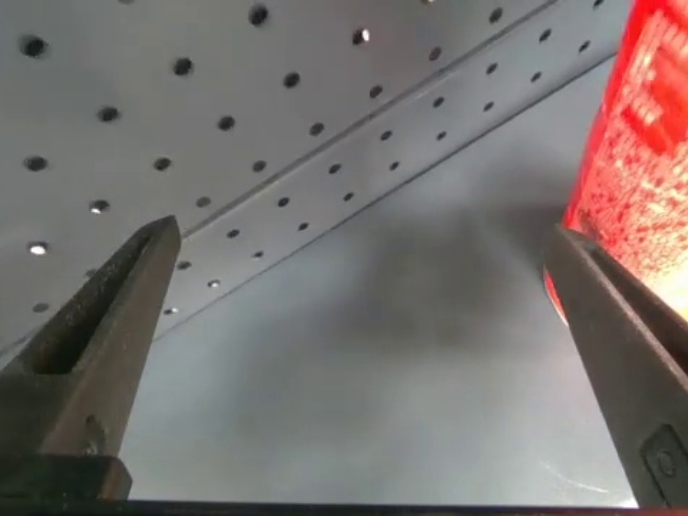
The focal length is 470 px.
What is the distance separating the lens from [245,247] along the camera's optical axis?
0.642 feet

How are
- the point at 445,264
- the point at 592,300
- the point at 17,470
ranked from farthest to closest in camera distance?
the point at 445,264 → the point at 592,300 → the point at 17,470

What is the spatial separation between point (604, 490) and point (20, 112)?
20.7 cm

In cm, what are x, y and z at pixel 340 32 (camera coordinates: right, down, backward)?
(-0.1, -6.6, -13.7)

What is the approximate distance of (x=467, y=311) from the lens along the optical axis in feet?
0.633

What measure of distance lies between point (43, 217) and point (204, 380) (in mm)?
97

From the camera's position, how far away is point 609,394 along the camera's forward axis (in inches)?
3.91

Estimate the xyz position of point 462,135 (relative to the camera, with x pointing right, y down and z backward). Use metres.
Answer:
(0.052, -0.054, -0.209)

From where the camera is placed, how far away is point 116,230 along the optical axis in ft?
0.503

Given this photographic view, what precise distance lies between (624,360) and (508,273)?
10.3cm

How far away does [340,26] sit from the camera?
0.444 ft

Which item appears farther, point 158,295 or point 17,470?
point 158,295

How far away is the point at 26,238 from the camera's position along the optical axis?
137 mm

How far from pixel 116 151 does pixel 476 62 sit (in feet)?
0.425

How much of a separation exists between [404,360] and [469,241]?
0.189 ft

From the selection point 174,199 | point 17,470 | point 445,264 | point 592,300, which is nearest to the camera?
point 17,470

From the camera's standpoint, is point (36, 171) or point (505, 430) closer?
point (36, 171)

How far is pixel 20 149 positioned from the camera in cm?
11.6

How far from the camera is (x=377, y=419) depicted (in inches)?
7.20

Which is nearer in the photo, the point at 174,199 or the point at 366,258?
the point at 174,199

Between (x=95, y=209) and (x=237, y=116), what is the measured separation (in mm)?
53

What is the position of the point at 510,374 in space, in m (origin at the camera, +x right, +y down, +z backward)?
(0.063, 0.045, -0.181)

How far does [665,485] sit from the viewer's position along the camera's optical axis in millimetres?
83
